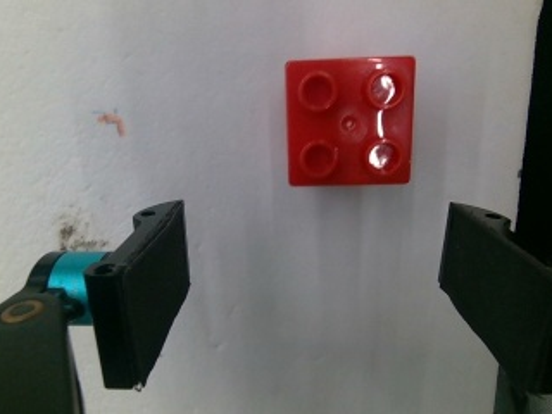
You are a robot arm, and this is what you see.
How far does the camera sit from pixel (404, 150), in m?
approx. 0.094 m
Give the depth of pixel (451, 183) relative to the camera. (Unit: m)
approx. 0.142 m
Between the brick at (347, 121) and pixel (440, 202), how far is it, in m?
approx. 0.070 m
